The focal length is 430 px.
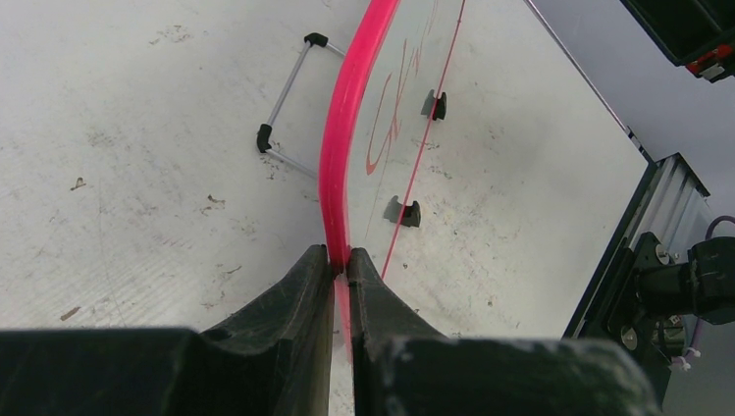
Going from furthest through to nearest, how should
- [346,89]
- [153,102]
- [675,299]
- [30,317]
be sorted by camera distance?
[675,299] → [153,102] → [30,317] → [346,89]

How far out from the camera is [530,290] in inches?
19.16

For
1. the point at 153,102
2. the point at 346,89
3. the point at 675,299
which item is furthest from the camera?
the point at 675,299

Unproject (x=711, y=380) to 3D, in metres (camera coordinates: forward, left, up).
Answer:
(0.602, -0.481, -0.241)

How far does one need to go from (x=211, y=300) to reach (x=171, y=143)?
0.131 metres

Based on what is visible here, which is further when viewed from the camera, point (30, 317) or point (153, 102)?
point (153, 102)

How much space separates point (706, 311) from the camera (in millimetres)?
472

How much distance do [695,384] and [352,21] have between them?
0.649 metres

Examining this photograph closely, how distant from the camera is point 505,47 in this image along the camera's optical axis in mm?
599

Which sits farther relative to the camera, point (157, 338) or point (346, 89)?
point (346, 89)

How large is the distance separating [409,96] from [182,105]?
24.5cm

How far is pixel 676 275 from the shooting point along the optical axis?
51.5cm

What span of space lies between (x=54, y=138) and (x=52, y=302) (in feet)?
0.388

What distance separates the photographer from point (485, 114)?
536 millimetres

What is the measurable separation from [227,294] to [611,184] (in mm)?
565

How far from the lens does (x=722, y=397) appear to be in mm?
602

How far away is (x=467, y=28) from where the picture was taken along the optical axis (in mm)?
568

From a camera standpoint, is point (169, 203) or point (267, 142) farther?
point (267, 142)

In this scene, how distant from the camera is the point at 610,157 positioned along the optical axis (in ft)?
2.123

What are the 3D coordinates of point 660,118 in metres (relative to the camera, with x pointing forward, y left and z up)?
(0.717, -0.489, 0.150)

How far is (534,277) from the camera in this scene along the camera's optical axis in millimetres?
496

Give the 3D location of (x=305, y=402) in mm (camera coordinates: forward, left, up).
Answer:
(75, 11, -35)

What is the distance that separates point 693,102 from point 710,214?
0.668 feet
